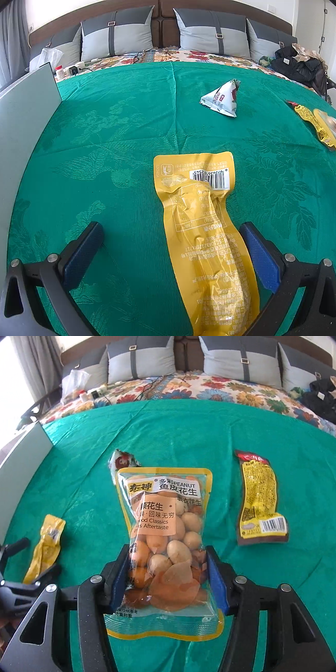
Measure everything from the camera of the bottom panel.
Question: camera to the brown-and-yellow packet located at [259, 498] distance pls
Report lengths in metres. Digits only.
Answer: 0.174

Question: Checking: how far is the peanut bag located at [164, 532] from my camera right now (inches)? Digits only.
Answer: 4.1

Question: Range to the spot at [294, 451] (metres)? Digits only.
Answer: 0.229

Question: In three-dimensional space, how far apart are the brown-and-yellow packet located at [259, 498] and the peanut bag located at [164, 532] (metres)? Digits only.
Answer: 0.138

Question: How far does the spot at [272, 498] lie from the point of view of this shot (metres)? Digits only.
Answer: 0.173

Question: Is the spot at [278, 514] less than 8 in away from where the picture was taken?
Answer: yep

